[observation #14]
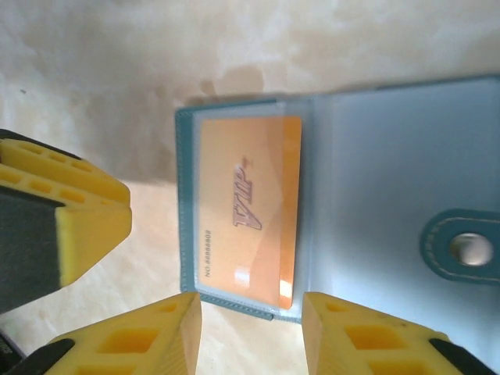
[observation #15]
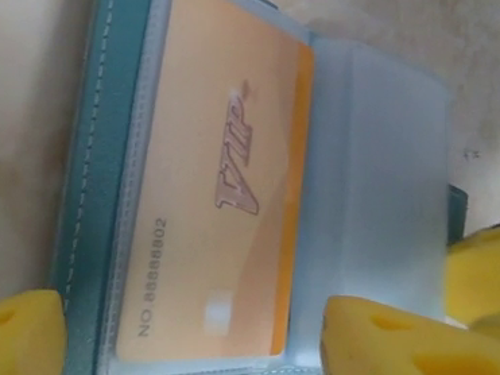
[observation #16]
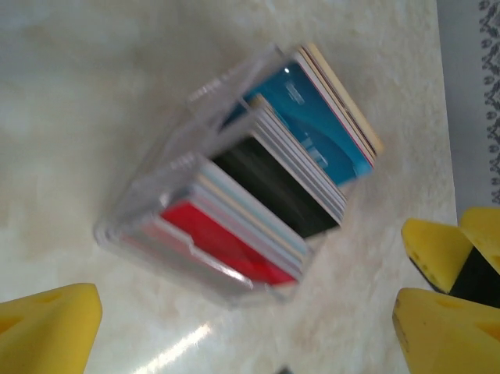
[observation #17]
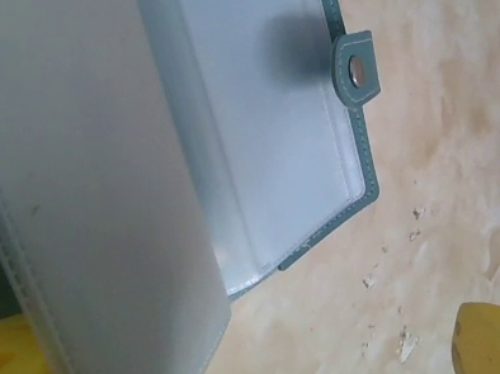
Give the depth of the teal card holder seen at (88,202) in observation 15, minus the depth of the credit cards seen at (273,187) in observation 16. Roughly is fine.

-5 cm

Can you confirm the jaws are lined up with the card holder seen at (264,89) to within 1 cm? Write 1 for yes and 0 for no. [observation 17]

0

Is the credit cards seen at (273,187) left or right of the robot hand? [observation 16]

right

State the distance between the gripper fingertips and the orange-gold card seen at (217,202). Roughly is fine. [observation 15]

approximately 4 cm

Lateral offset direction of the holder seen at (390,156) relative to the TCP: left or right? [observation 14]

right

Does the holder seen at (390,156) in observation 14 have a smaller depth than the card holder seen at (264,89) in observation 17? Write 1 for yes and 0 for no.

1

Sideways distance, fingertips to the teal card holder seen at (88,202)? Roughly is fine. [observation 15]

left: 2 cm

